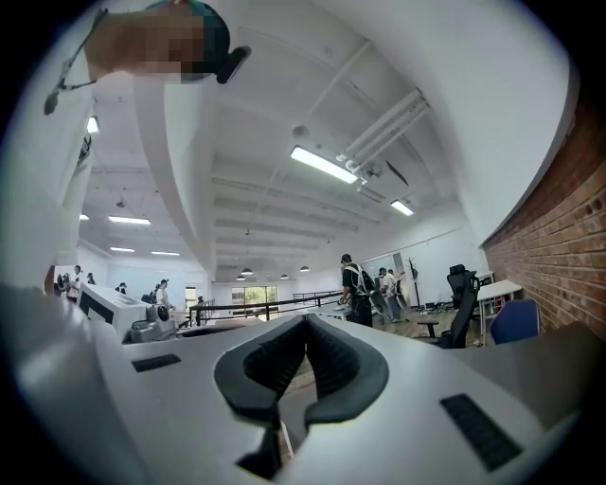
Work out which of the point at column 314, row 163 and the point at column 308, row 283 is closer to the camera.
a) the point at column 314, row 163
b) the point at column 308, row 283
a)
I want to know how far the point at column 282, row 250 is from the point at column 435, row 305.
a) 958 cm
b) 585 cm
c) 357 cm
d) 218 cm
b)
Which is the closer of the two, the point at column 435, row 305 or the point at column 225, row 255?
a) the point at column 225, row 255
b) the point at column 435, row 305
b)
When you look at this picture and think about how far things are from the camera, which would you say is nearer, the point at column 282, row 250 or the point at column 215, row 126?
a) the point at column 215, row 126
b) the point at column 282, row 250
a)
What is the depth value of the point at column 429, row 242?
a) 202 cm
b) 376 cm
b)
